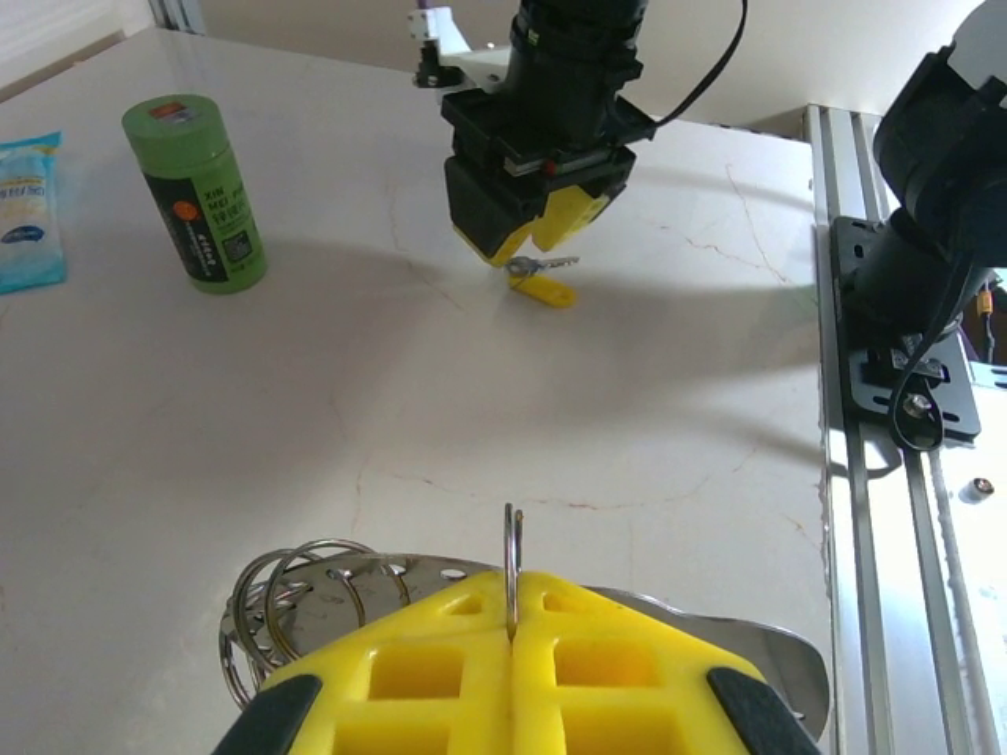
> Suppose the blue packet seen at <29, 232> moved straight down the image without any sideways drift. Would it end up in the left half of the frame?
yes
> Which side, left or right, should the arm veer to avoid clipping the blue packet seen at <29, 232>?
right
